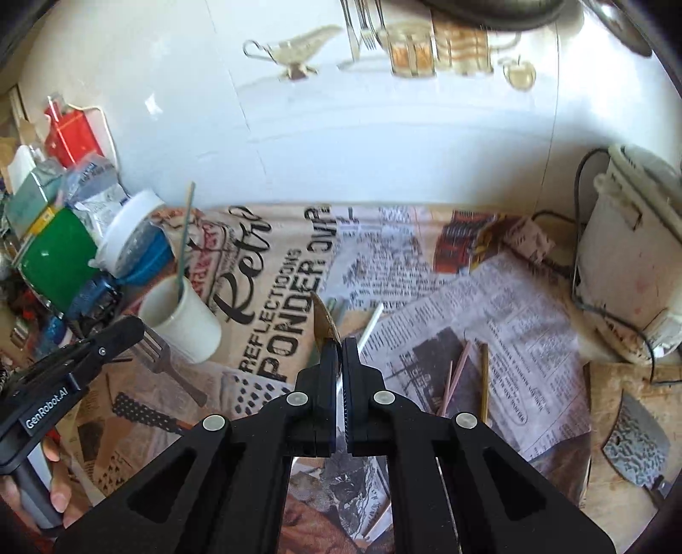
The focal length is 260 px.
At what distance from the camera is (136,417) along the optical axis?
0.870 feet

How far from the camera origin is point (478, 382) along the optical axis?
0.232m

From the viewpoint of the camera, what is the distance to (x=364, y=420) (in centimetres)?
7.2

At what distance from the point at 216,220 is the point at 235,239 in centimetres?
5.3

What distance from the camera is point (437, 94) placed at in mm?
239

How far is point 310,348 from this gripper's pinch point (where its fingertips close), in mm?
179

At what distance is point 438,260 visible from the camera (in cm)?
34.7

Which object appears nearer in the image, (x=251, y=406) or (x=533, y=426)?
(x=533, y=426)

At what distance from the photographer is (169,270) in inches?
16.44

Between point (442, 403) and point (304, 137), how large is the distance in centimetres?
37.1

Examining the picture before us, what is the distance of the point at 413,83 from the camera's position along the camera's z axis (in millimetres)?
236

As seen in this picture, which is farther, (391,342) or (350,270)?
(350,270)

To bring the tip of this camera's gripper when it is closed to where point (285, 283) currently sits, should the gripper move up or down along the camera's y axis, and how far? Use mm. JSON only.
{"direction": "up", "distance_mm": 34}

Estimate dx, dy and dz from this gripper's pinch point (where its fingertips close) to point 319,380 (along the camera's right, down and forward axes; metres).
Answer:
(-0.006, -0.001, -0.041)

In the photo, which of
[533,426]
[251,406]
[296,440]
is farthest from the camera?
[251,406]

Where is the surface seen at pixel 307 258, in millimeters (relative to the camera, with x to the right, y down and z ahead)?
(-39, -35, 399)

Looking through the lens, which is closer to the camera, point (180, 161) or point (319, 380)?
point (319, 380)

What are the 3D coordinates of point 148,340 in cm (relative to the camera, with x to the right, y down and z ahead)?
(-13.3, 4.2, 15.2)

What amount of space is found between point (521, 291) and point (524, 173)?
16.7 centimetres

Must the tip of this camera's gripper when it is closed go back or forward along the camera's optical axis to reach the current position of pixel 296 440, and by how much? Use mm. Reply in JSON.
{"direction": "back", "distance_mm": 63}

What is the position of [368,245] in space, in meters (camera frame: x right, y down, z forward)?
(0.053, -0.054, 0.392)

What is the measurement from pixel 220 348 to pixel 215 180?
29.4 cm

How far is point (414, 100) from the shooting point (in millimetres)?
253

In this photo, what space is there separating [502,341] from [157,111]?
2.039ft

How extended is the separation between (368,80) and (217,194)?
1.095 feet

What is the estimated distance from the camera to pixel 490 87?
0.677 ft

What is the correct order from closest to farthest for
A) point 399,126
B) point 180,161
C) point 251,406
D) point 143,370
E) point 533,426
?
point 533,426 < point 251,406 < point 399,126 < point 143,370 < point 180,161
